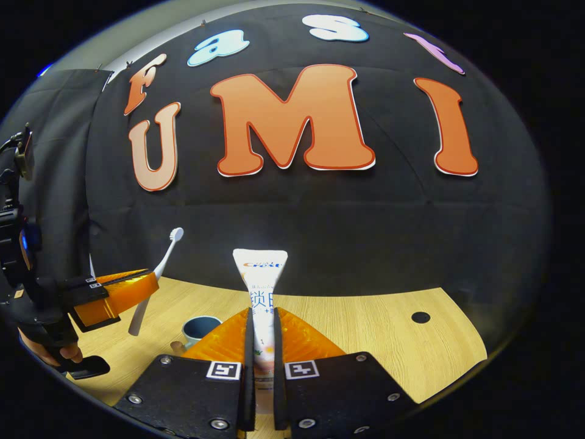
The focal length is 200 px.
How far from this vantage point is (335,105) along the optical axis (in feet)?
1.23

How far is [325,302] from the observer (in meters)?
0.52

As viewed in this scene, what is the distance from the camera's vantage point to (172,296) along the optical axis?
559 mm

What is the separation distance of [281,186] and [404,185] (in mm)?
292

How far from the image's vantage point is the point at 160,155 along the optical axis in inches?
19.67

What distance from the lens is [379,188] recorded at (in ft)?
1.39

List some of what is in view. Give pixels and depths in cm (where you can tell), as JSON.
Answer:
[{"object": "desktop", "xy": [387, 342], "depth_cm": 34.6}, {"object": "blue cup", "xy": [200, 328]}, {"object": "white toothpaste tube", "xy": [261, 274], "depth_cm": 15.1}]

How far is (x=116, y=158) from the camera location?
52.6 centimetres

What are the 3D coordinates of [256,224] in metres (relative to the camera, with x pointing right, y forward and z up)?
(-0.090, 0.502, -0.012)

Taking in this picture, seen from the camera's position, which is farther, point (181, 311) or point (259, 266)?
point (181, 311)

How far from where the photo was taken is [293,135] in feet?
1.37

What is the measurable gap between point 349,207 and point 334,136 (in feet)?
0.59

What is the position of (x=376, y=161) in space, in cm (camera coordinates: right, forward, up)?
(19.2, 40.9, 14.9)

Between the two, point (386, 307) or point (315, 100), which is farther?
point (386, 307)

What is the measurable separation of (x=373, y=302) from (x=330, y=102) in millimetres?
588

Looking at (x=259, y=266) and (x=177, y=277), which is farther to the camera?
(x=177, y=277)

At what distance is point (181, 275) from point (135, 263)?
0.847 feet

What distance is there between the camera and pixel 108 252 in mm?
642
